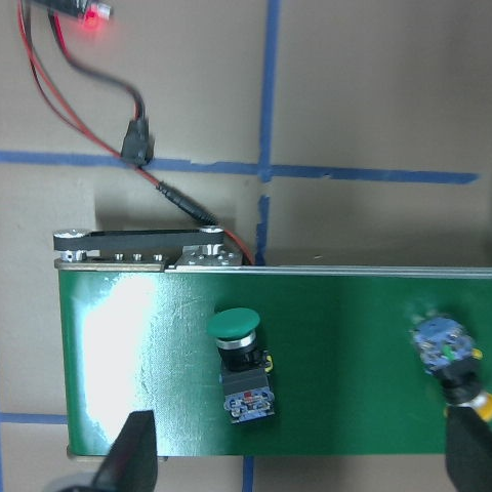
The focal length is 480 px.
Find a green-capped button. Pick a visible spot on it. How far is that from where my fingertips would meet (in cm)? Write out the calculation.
Where the fingertips would meet: pixel (296, 418), depth ≈ 16.0 cm
Green-capped button: pixel (233, 323), depth ≈ 35.0 cm
Ahead = object depth − fingertip depth = 35.0 − 16.0 = 19.0 cm
Right of the fingertips ≈ -3.2 cm
Down from the fingertips ≈ -0.2 cm
Straight-line distance = √(ahead² + right² + down²) = √(19.0² + (-3.2)² + (-0.2)²) = 19.3 cm
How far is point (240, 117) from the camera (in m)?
0.40
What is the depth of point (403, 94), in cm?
39.7
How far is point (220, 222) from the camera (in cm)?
41.3
